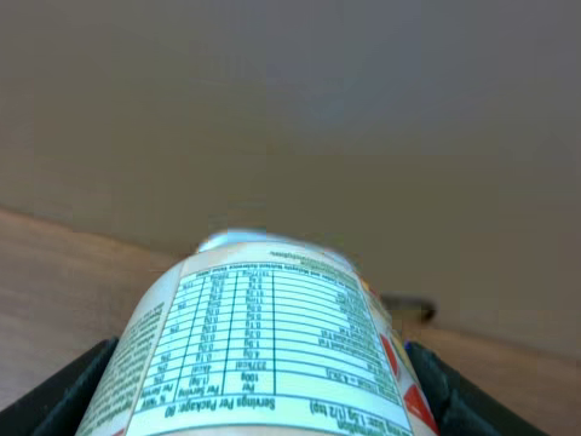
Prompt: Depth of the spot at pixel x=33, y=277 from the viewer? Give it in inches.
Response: Roughly 11.2 inches.

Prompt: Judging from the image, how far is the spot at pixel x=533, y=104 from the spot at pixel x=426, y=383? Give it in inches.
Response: Best guess: 8.1 inches.

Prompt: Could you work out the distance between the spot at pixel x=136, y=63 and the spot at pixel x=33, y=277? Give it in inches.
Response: It comes to 7.0 inches.

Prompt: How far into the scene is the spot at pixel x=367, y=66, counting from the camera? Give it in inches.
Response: It's roughly 9.0 inches from the lens.

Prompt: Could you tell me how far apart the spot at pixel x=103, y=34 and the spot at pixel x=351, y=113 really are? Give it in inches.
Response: Around 6.5 inches.

